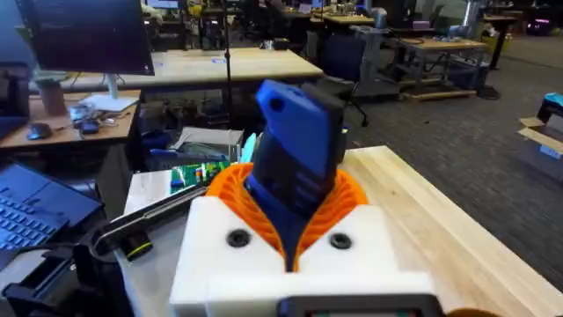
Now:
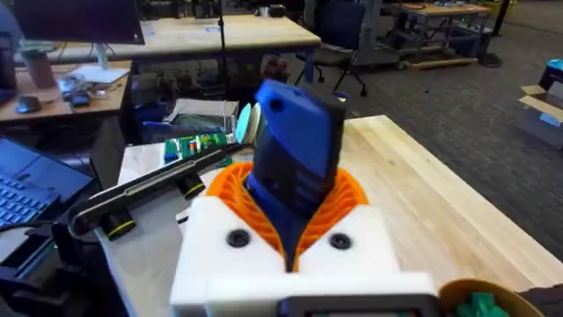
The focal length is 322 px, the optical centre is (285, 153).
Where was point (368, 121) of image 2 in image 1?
[369, 151]
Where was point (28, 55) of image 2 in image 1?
[43, 83]
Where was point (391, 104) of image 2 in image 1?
[391, 134]
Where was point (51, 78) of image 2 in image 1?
[63, 106]
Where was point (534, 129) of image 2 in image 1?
[534, 161]
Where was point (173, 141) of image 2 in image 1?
[180, 168]
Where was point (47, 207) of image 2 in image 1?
[56, 231]
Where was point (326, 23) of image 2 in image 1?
[328, 56]
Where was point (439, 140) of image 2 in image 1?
[440, 170]
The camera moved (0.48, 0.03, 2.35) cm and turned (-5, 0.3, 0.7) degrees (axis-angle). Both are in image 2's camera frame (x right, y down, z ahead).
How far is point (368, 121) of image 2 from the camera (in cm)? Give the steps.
Match in image 1: (369, 151)
Lens distortion: small
With the camera's turn undone = (369, 151) rotated by (5, -0.3, -0.7) degrees = (367, 122)
Shift in x = 367 − 368 = -1 px, too small to triangulate
Depth by eye ≈ 99.4 cm
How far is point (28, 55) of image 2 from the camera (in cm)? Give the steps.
Match in image 1: (43, 83)
Lens distortion: small
With the camera's turn undone = (43, 83) rotated by (5, -0.3, -0.7) degrees = (34, 56)
Shift in x = 34 − 28 = 6 px, too small to triangulate
Depth by eye ≈ 135.0 cm
